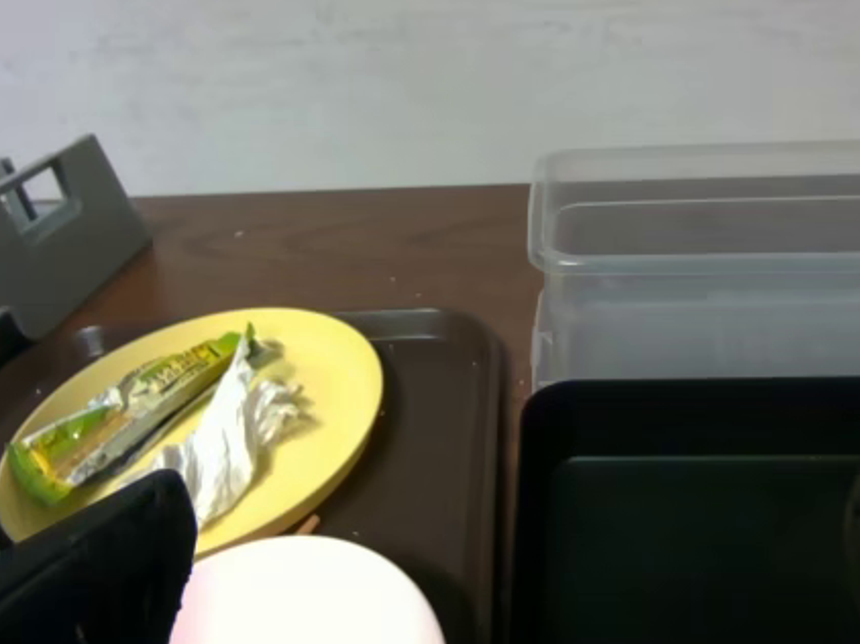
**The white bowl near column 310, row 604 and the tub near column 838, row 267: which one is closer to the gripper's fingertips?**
the white bowl

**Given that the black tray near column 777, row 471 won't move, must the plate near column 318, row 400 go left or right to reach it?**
right

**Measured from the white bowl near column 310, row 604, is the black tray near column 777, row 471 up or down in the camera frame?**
up

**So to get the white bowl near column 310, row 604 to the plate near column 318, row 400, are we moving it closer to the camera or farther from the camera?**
farther

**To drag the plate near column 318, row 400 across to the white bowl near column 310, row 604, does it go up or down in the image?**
down

